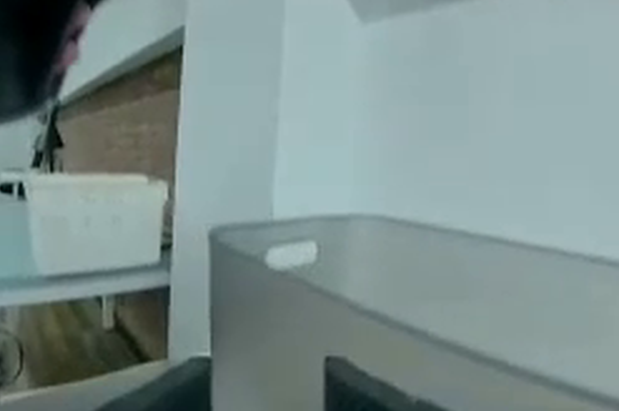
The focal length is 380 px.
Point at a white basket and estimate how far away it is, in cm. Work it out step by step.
Pixel: (86, 219)
Endpoints: (31, 224), (161, 224)
Size in the image = 161 - 31 = 130 px
True size ~ 30.6 cm
Depth = focal length * true size / size in the image = 380 * 30.6 / 130 = 89.4 cm
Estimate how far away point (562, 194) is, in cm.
42.2
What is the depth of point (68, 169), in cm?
307.8
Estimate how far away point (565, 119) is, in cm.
41.7
